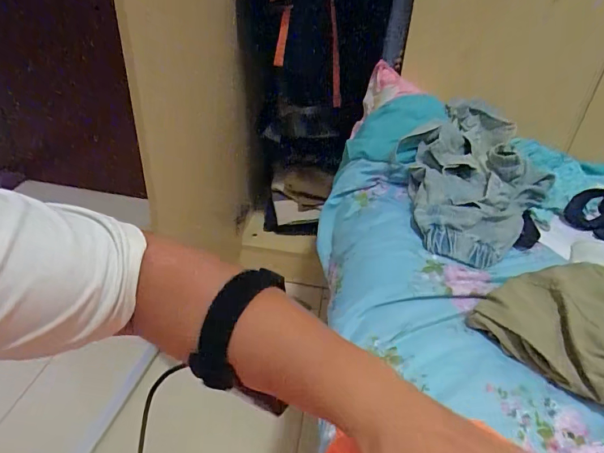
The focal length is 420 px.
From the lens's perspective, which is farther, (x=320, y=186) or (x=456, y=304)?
(x=320, y=186)

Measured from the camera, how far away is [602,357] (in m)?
0.431

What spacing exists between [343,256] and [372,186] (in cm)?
16.6

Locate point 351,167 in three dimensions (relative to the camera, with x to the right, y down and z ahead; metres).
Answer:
(0.092, -0.108, 0.782)

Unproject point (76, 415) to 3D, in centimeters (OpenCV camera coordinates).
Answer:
(-41.9, 35.3, 79.0)

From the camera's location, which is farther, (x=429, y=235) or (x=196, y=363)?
(x=429, y=235)

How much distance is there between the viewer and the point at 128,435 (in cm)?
81.2

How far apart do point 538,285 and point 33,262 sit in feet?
1.699

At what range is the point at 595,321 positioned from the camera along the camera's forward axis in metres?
0.464

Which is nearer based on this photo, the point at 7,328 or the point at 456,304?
the point at 7,328

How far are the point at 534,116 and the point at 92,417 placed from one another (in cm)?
109.8

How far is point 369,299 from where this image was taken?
21.23 inches

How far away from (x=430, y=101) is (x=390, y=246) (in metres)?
0.341

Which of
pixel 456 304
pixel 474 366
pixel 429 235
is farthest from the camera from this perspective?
pixel 429 235

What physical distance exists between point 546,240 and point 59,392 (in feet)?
2.892

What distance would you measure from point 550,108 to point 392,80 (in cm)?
37.2

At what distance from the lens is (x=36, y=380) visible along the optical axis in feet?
2.505

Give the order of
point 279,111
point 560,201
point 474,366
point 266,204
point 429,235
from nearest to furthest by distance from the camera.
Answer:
point 474,366 < point 429,235 < point 560,201 < point 279,111 < point 266,204

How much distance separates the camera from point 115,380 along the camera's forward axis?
80.4 cm

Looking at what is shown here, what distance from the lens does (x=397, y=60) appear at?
31.73 inches

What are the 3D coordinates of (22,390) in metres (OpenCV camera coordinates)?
(-0.502, 0.295, 0.761)

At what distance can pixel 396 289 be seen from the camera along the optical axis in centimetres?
53.5

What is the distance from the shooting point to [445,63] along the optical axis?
814 millimetres
